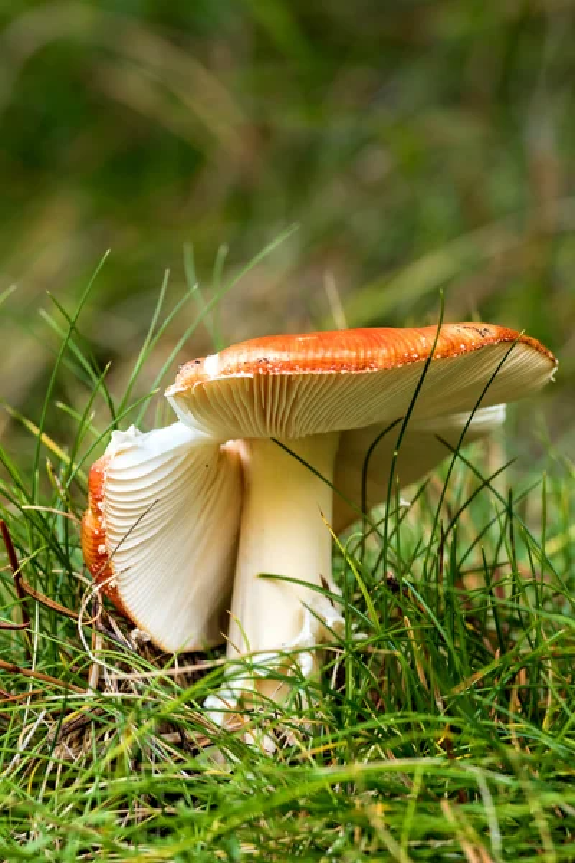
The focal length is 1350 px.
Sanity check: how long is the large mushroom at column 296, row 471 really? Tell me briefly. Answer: 12.9 cm, roughly.
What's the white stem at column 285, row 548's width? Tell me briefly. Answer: Just about 2.5 cm.
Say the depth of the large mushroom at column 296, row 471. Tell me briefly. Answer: 37.8 cm.
